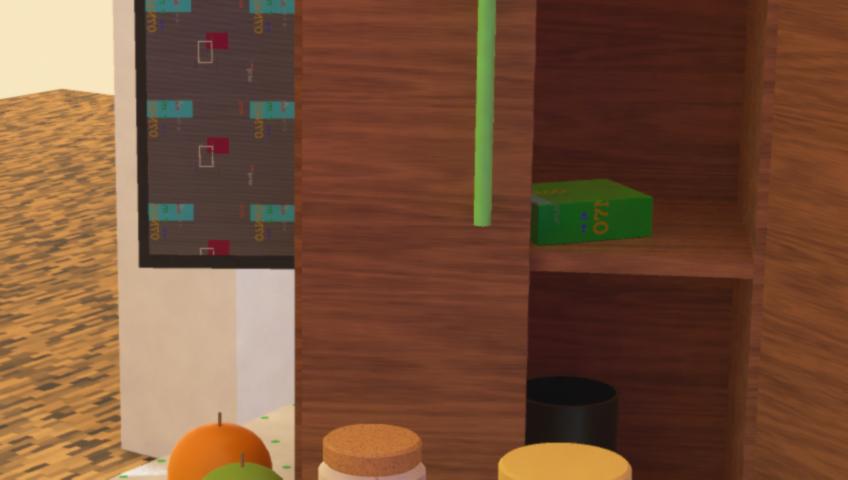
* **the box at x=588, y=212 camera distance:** 1.3 metres
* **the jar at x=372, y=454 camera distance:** 1.2 metres
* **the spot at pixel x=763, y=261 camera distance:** 1.3 metres
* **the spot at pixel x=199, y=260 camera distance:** 1.7 metres
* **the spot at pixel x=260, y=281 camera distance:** 3.4 metres
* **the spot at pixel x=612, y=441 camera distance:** 1.4 metres
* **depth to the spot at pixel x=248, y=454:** 1.4 metres
